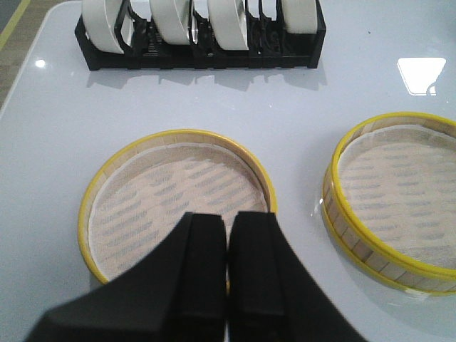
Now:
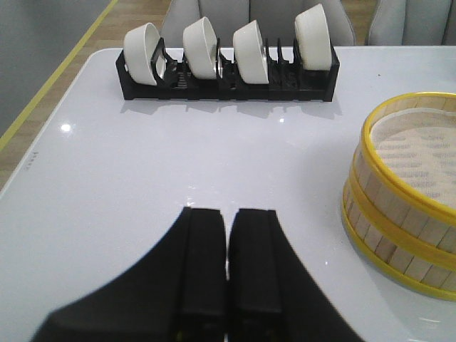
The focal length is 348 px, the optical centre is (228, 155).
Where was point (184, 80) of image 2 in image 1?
[155, 47]
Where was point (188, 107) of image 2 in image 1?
[161, 79]
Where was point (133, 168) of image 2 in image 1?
[104, 156]
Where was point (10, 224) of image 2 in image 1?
out of view
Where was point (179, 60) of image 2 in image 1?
[149, 19]
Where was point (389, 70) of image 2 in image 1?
[380, 25]
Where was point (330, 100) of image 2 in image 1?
[315, 66]
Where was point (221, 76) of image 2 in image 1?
[195, 41]
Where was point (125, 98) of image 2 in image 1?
[90, 69]
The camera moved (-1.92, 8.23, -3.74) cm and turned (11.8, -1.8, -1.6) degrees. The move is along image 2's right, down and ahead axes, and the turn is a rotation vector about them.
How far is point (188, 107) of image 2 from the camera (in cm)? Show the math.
Same point in image 1: (161, 79)
Lens distortion: small
With the camera's turn undone = (161, 79) rotated by (-11.8, 1.8, 1.6) degrees = (175, 150)
Disparity in y = 150 - 107 = 43 px
Pixels from centre = 150 - 155 = -5 px
Depth = (focal length * move down - pixels from centre * move ahead) / disparity = (348 * 8.23 - (-5) * (-3.74)) / 43 = (2864.04 - 18.7) / 43 = 2845.34 / 43 = 66.2 cm
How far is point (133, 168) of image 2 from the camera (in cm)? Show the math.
Same point in image 1: (104, 156)
Lens distortion: small
With the camera's turn undone = (104, 156) rotated by (-11.8, 1.8, 1.6) degrees = (113, 225)
Disparity in y = 225 - 168 = 57 px
Pixels from centre = 225 - 155 = 70 px
Depth = (focal length * move down - pixels from centre * move ahead) / disparity = (348 * 8.23 - 70 * (-3.74)) / 57 = (2864.04 - (-261.8)) / 57 = 3125.84 / 57 = 54.8 cm
